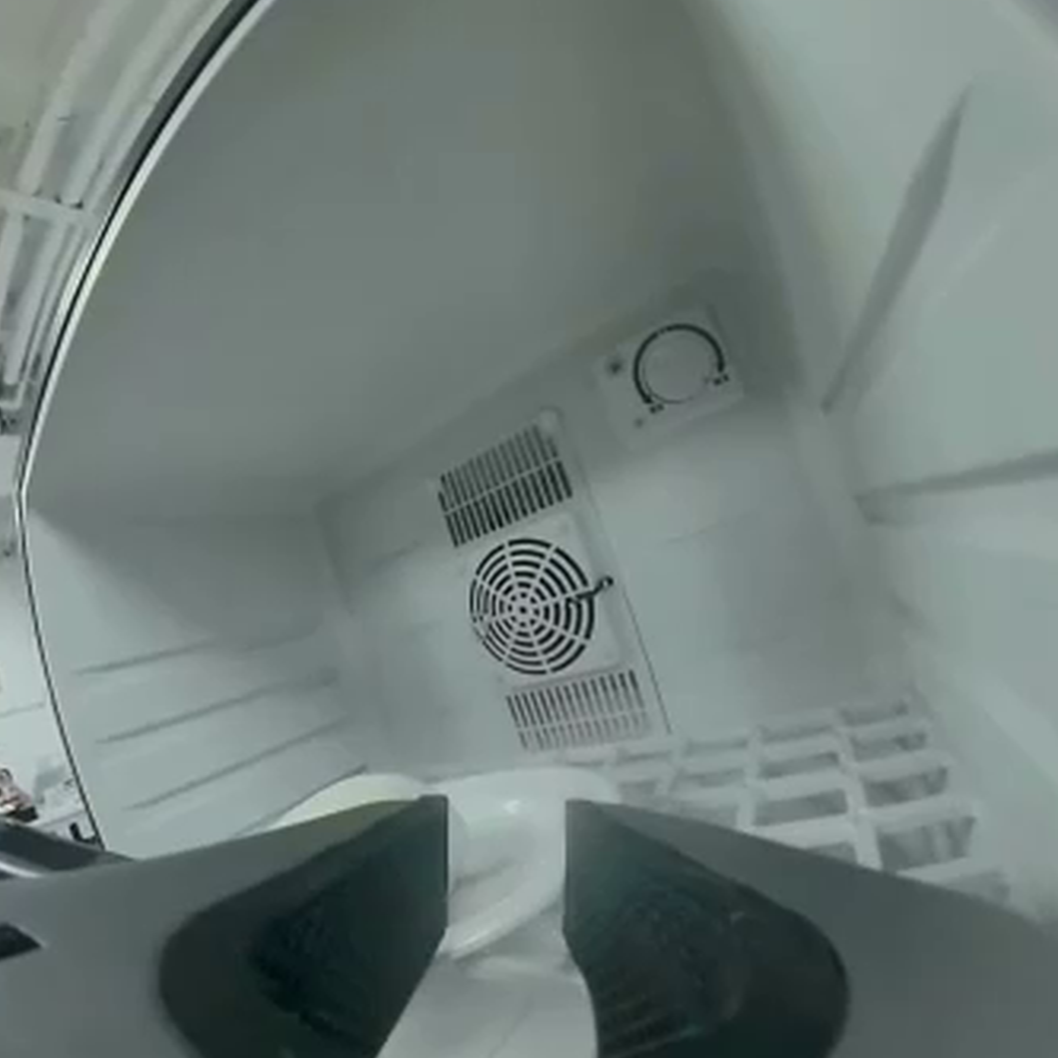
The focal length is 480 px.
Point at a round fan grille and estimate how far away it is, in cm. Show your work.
Location: (532, 595)
Opposite edges: (515, 672), (551, 543)
Span in the image = √((551 − 515)² + (672 − 543)²) = 134 px
Real span ≈ 8.0 cm
Distance from the camera = focal length × real span ÷ span in the image = 480 × 8.0 ÷ 134 = 28.7 cm
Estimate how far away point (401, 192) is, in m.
0.13
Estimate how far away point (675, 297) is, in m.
0.21
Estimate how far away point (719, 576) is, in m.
0.22
